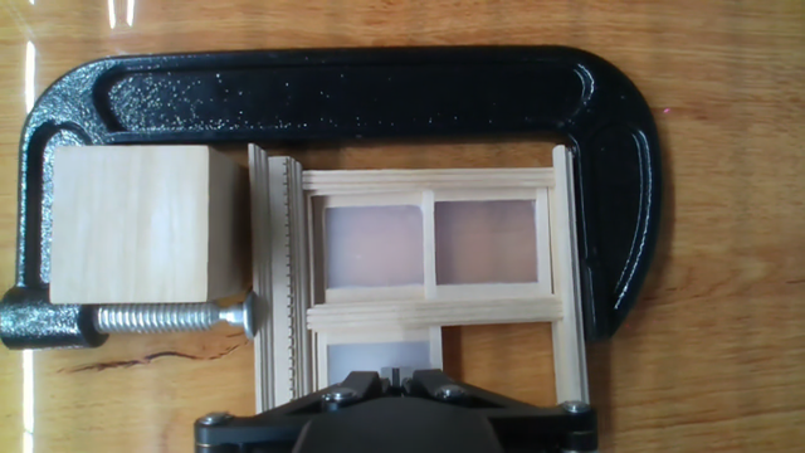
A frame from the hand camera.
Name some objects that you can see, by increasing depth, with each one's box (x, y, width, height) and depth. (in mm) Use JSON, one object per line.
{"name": "wooden block", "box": [50, 146, 199, 157], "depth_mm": 221}
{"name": "black C-clamp", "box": [0, 47, 662, 302], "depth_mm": 270}

